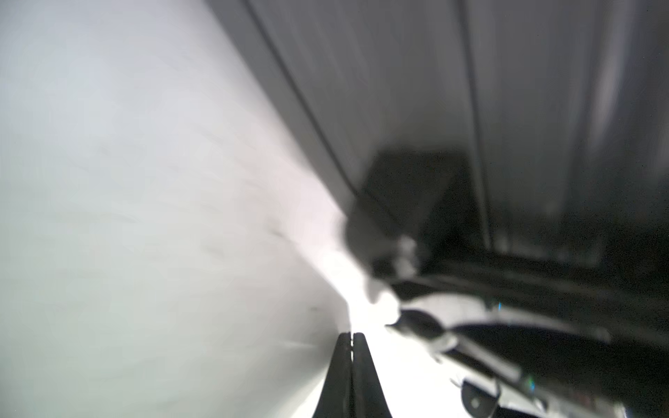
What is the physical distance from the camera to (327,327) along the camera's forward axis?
0.088 metres

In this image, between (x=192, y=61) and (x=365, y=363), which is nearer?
(x=192, y=61)

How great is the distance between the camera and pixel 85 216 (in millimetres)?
38

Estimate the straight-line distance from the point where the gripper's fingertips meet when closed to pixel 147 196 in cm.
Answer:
8.2

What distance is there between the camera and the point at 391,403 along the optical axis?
0.134 metres

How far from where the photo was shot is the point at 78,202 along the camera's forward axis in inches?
1.46

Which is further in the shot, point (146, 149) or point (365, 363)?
point (365, 363)

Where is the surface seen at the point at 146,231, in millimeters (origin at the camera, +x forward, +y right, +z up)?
(44, -36, -4)

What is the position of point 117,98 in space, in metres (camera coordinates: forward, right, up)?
(0.037, -0.036, 0.016)

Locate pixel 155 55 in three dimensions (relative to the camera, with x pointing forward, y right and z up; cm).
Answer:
(3.9, -3.1, 2.4)

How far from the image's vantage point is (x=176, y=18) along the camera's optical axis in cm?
3.9

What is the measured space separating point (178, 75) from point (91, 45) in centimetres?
1.1

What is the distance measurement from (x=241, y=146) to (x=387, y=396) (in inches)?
5.69

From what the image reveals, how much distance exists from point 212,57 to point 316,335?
82mm

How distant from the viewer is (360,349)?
80 mm

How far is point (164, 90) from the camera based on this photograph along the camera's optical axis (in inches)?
1.57

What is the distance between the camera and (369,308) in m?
0.106

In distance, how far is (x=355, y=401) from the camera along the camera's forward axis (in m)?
0.061

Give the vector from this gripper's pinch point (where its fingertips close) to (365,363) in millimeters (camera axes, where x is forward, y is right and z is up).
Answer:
(-22, 8, 5)
